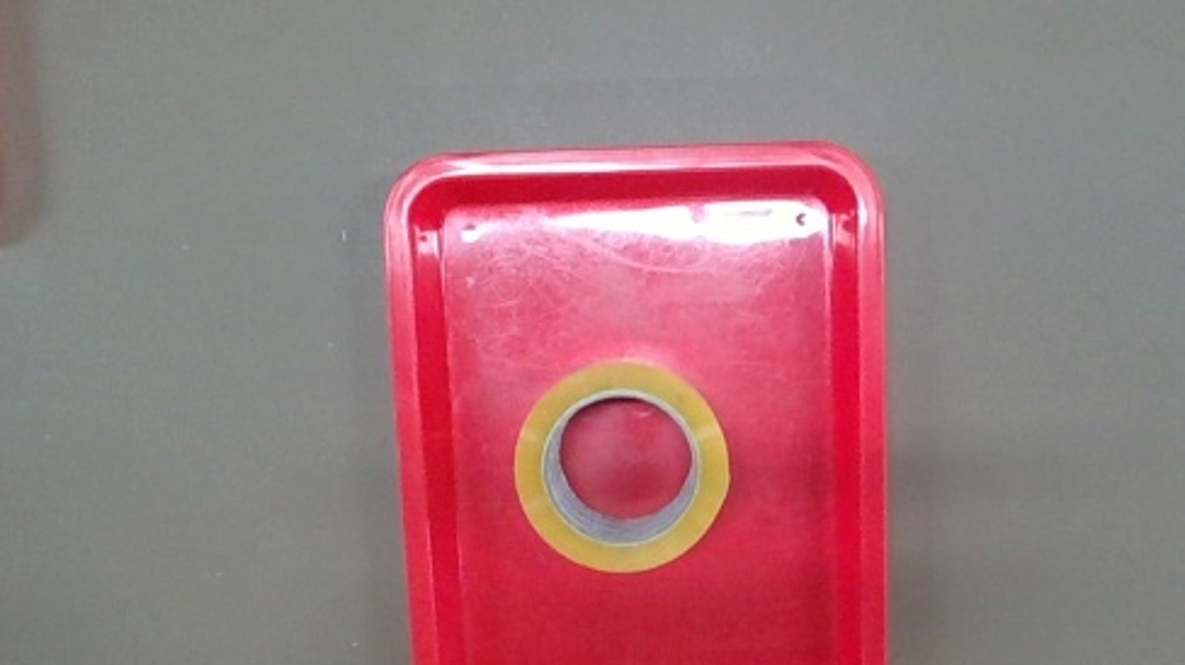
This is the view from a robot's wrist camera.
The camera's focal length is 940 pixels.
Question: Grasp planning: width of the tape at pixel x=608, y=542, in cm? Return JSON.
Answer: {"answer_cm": 11.1}

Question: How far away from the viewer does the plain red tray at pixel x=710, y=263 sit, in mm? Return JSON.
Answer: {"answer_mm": 529}

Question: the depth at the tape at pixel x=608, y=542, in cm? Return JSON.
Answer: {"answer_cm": 49.7}

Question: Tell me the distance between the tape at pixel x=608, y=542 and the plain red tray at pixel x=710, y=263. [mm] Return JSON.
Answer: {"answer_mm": 165}

